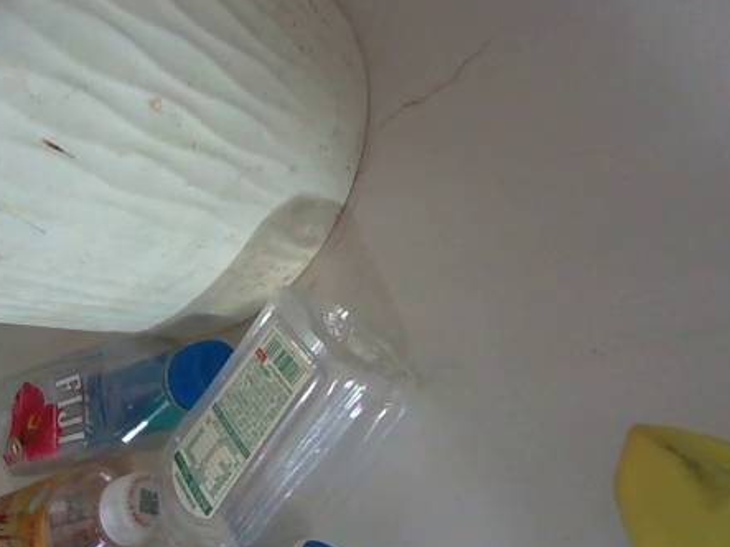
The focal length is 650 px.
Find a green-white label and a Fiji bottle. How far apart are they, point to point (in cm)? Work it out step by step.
Green-white label: pixel (244, 424), depth ≈ 23.9 cm
Fiji bottle: pixel (96, 404), depth ≈ 30.5 cm
Offset across the image ≈ 7.6 cm
Depth offset = 30.5 - 23.9 = 6.6 cm
Total distance = √(offset across the image² + depth offset²) = √(7.6² + 6.6²) = 10.1 cm
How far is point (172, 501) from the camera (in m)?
0.253
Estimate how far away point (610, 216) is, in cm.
23.6
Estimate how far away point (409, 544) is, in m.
0.249
